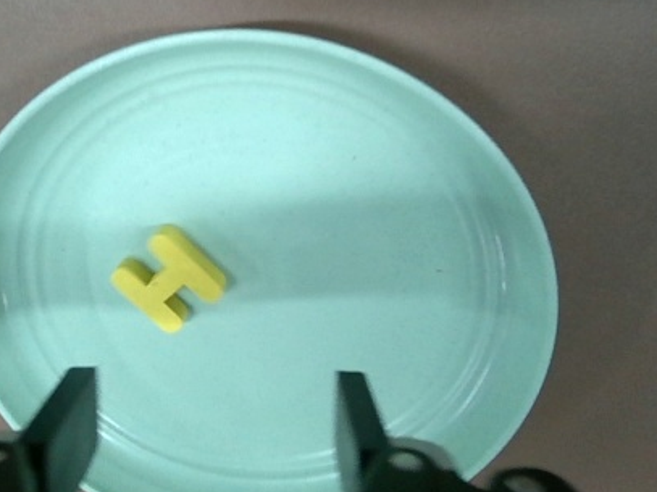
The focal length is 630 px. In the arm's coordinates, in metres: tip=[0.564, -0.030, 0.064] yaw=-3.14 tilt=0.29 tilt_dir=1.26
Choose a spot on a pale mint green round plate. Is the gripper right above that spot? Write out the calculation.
Pale mint green round plate: at (376, 239)
Going straight down, the gripper lands at: (242, 288)
Gap right in the picture ~ 0.047 m
Gap up in the picture ~ 0.022 m
Picture right, in the arm's axes = (cos(yaw), sin(yaw)) = (cos(-3.14), sin(-3.14)) = (-1.000, -0.002)
Picture up, in the arm's axes = (-sin(yaw), cos(yaw)) = (0.002, -1.000)
Move = gap right * picture right + gap up * picture up = 0.047 * (-1.000, -0.002) + 0.022 * (0.002, -1.000) = (-0.047, -0.022) m
Goal = tip + move = (0.564, -0.030) + (-0.047, -0.022) = (0.517, -0.052) m
Length of the move = sqrt((-0.047)**2 + (-0.022)**2) = 0.052 m
Lined up (within 0.02 m)? 0.052 >= 0.02, so no
